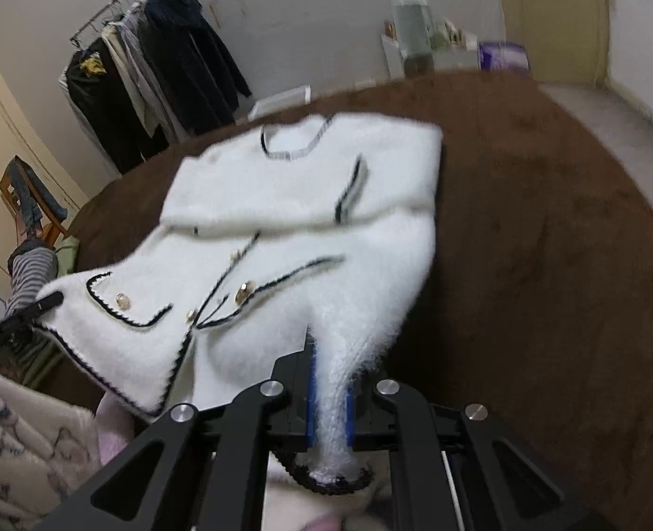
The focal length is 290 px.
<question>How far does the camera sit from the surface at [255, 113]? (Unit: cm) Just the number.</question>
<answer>129.3</answer>
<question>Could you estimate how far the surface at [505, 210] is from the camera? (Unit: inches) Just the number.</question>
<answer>13.2</answer>
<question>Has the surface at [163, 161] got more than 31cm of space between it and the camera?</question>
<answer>Yes</answer>
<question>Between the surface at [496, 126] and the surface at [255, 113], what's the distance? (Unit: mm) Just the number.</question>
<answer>1212</answer>
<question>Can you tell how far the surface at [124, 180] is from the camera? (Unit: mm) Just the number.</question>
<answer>732</answer>
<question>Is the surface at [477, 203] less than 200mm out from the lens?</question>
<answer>No</answer>
